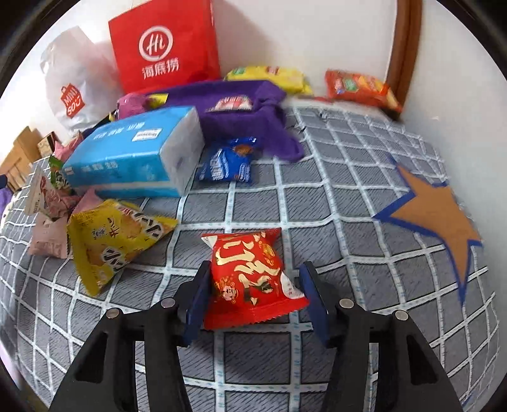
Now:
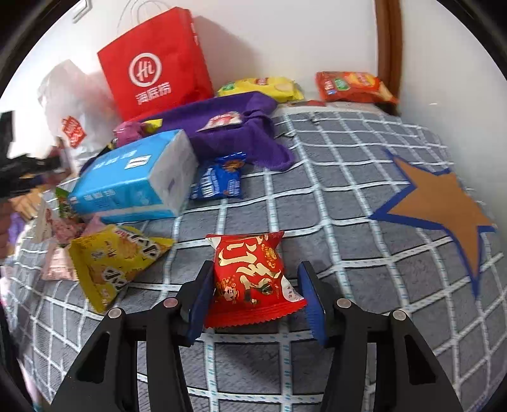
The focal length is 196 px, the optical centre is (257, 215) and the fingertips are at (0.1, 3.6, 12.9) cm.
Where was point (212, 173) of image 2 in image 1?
[221, 155]
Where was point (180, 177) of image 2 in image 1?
[188, 156]
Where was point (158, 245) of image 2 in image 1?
[162, 225]
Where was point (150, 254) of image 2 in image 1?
[153, 234]
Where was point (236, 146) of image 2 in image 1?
[249, 131]
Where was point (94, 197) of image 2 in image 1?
[93, 168]
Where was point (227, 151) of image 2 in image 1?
[238, 135]
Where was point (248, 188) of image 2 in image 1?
[257, 175]
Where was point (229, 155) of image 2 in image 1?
[240, 139]
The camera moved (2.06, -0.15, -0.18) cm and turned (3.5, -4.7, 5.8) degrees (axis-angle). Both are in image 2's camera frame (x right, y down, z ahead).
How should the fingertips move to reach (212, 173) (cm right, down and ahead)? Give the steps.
In image 1: (221, 155)
Lens distortion: small
Corrected for the turn = (221, 155) rotated by (-3.5, 4.7, -5.8) degrees = (233, 172)
Shift in x = 233 - 212 = 21 px
Pixels from centre = 233 - 257 = -24 px
Depth = (focal length × move right - pixels from centre × move ahead) / shift = (196 × 2.06 - (-24) × (-0.18)) / 21 = (403.76 - 4.32) / 21 = 399.44 / 21 = 19.0 cm
Right of the camera ≈ -4.5 cm
Down from the camera ≈ -4.2 cm
From the fingertips = (right, down, depth) - fingertips = (-4.5, -4.2, 19.0) - (0.1, 3.6, 12.9) = (-4.6, -7.8, 6.1) cm
If I closed now, would that point be between the fingertips? no
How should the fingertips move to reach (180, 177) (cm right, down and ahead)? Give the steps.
In image 1: (188, 156)
Lens distortion: small
Corrected for the turn = (188, 156) rotated by (-3.5, 4.7, -5.8) degrees = (202, 176)
Shift in x = 202 - 180 = 22 px
Pixels from centre = 202 - 257 = -55 px
Depth = (focal length × move right - pixels from centre × move ahead) / shift = (196 × 2.06 - (-55) × (-0.18)) / 22 = (403.76 - 9.9) / 22 = 393.86 / 22 = 17.9 cm
Right of the camera ≈ -7.6 cm
Down from the camera ≈ -3.7 cm
From the fingertips = (right, down, depth) - fingertips = (-7.6, -3.7, 17.9) - (0.1, 3.6, 12.9) = (-7.7, -7.3, 5.0) cm
If I closed now, would that point be between the fingertips? no
